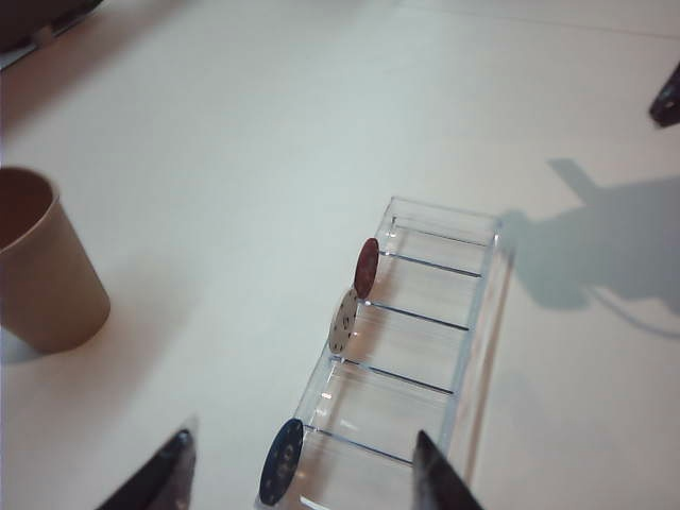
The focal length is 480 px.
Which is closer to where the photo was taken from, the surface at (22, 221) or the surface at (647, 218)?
the surface at (22, 221)
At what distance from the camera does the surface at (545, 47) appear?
49.8 cm
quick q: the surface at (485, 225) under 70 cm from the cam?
yes
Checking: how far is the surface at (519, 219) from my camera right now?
34.4 cm
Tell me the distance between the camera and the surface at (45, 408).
27.3 cm
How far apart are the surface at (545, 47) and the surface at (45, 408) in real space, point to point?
53.0 cm
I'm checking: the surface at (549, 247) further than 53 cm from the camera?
no
